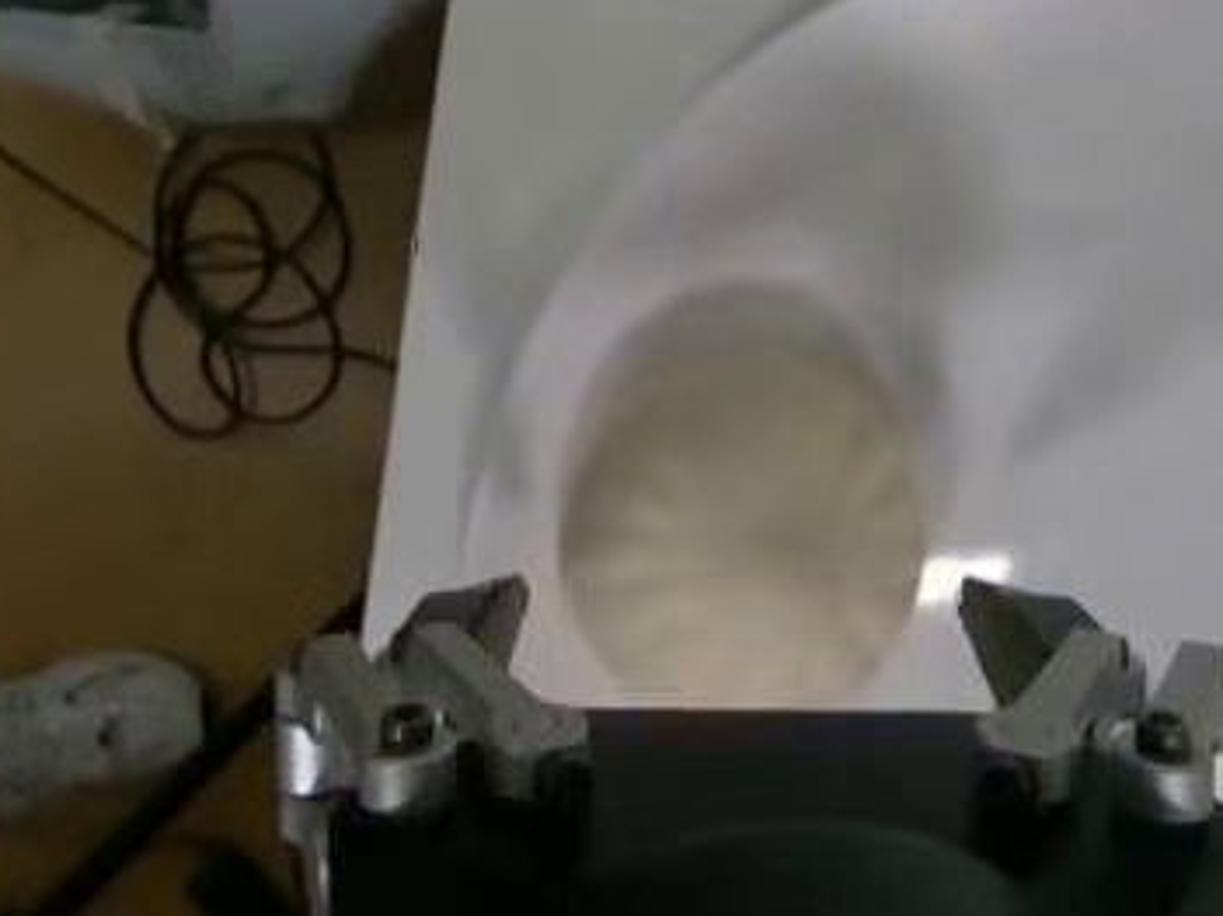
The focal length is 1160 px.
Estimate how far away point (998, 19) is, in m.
0.250
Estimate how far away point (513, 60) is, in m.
0.279
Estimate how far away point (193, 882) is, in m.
1.098
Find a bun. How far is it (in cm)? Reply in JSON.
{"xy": [743, 496], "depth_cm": 23.4}
